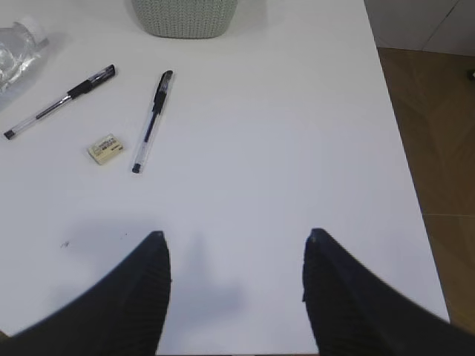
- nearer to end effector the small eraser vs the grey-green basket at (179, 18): the small eraser
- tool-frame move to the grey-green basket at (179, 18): left by 6.5 cm, up by 4.8 cm, forward by 41.3 cm
